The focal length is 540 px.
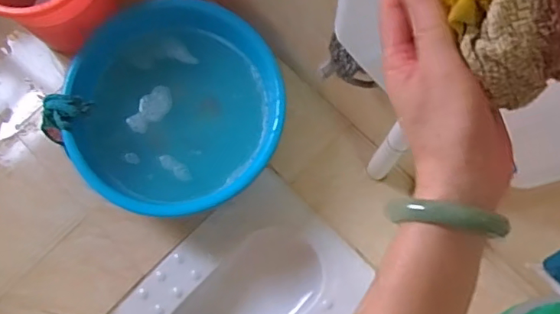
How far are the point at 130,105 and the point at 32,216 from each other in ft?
1.289

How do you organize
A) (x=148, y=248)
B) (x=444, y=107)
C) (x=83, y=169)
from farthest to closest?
(x=148, y=248) > (x=83, y=169) > (x=444, y=107)

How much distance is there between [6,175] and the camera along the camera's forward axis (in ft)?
4.320

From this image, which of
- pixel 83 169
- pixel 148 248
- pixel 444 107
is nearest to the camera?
pixel 444 107

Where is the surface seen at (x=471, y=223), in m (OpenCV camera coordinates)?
(0.102, 0.036, 0.301)

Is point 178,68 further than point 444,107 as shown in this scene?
Yes

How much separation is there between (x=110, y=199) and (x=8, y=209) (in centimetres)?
33.7

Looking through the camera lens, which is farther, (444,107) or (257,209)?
(257,209)

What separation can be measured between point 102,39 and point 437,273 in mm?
1051

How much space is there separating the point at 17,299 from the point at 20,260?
0.092m

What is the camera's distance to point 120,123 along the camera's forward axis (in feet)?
3.952

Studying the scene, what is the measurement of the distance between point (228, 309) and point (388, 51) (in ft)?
3.710

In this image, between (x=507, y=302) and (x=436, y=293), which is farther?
(x=507, y=302)

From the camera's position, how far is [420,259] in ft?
0.993

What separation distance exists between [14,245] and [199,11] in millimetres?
734

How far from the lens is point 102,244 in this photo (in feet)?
4.198

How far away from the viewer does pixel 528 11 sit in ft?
0.953

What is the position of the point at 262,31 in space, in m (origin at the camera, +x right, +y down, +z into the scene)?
(-0.049, -0.301, 1.291)

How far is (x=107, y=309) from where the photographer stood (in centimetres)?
125.8

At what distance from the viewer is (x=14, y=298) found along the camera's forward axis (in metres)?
1.248

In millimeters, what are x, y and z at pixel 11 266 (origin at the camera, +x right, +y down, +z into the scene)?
(-664, 270, 1260)

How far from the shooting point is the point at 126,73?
1.210 meters

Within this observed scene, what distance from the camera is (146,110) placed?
1231mm
